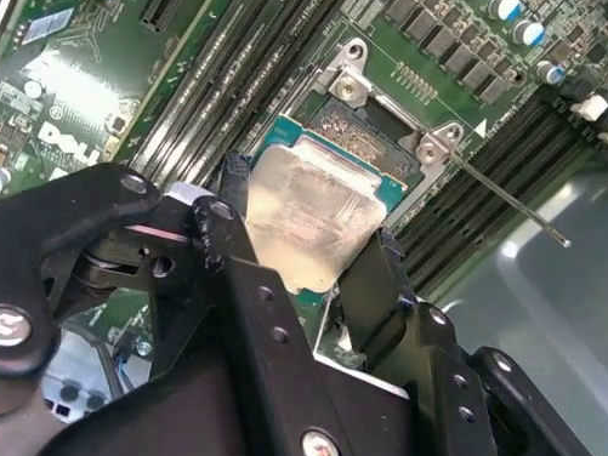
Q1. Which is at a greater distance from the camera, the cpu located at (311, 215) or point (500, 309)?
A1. point (500, 309)

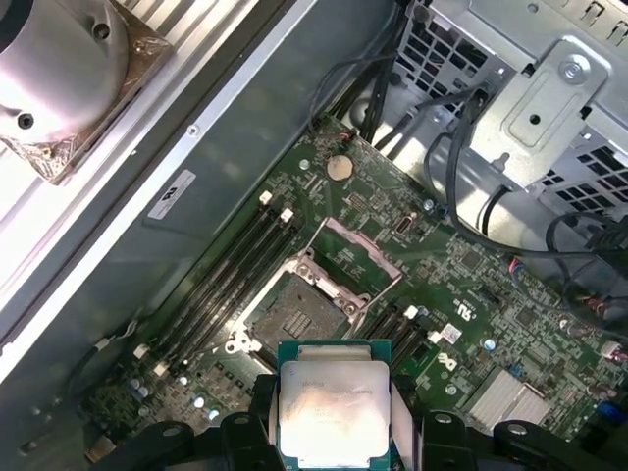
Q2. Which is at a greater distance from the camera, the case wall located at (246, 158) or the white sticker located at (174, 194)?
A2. case wall

